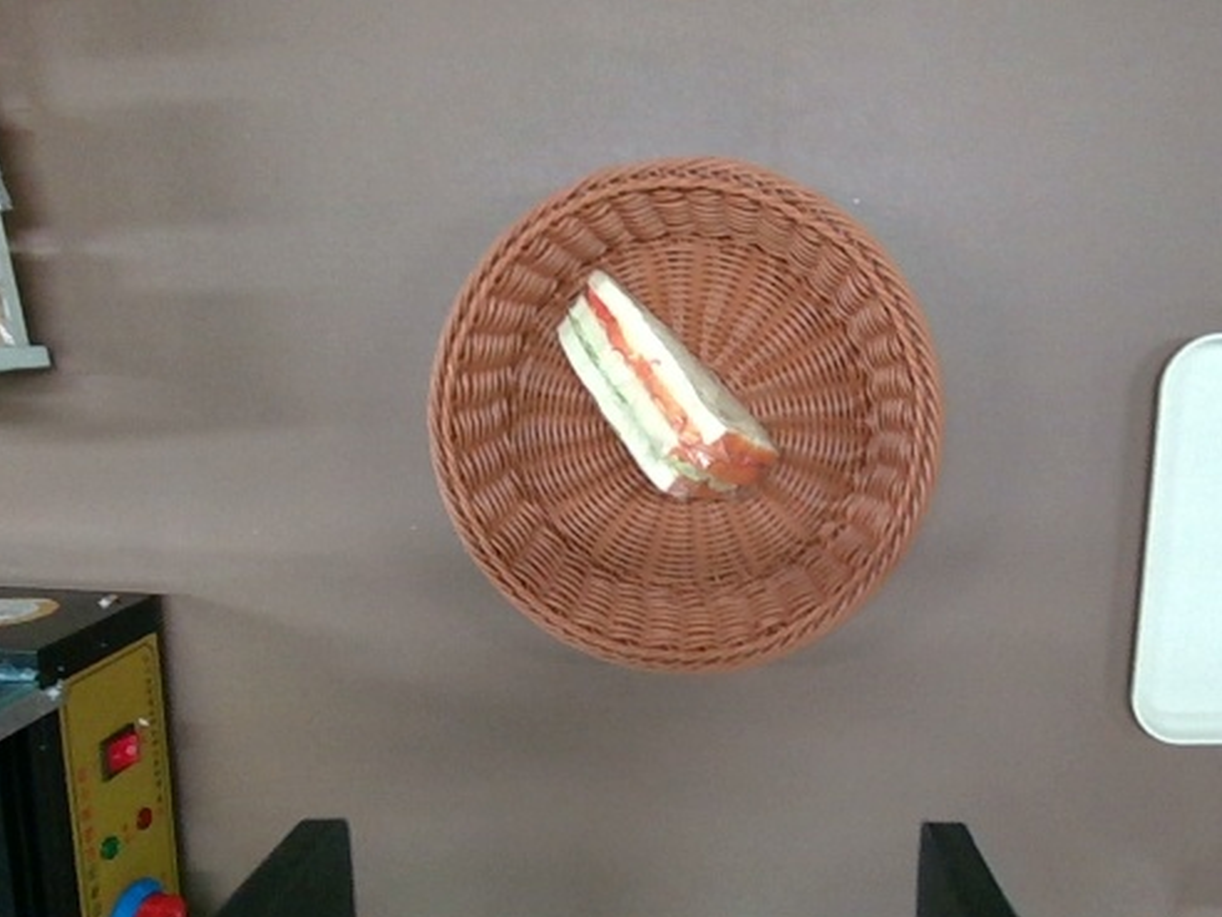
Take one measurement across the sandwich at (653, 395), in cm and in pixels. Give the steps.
Physical span: about 5.6 cm
Endpoints: (616, 431), (693, 358)
Span in the image = sqrt((693 - 616)^2 + (431 - 358)^2) = 106 px
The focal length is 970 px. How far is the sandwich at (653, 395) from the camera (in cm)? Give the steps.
Depth = focal length * physical span / span in the image = 970 * 5.6 / 106 = 51.2 cm
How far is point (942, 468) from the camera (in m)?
0.61
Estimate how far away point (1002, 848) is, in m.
0.66
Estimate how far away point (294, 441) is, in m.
0.61
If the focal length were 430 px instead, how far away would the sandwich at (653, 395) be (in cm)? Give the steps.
Depth = focal length * physical span / span in the image = 430 * 5.6 / 106 = 22.7 cm
